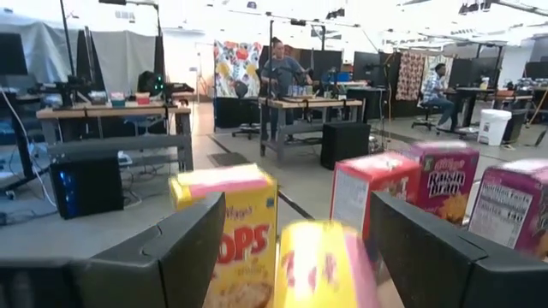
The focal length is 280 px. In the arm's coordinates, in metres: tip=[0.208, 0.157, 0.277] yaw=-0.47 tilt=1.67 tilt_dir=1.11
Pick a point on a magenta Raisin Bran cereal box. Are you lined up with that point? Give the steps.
Magenta Raisin Bran cereal box: at (448, 158)
Spot straight below the gripper: (297, 251)
Gap right in the image ≈ 0.176 m
Gap up in the image ≈ 0.186 m
Image right, in the arm's axes = (cos(yaw), sin(yaw)) = (cos(-0.47), sin(-0.47)) = (0.892, -0.453)
Image up, in the arm's axes = (-sin(yaw), cos(yaw)) = (0.453, 0.892)
Move = gap right × image right + gap up × image up = 0.176 × (0.892, -0.453) + 0.186 × (0.453, 0.892) = (0.241, 0.086) m
New position = tip + move = (0.208, 0.157) + (0.241, 0.086) = (0.449, 0.243) m
Length of the move = √(0.241² + 0.086²) = 0.256 m
Lined up (within 0.02 m)? 0.256 ≥ 0.02, so no
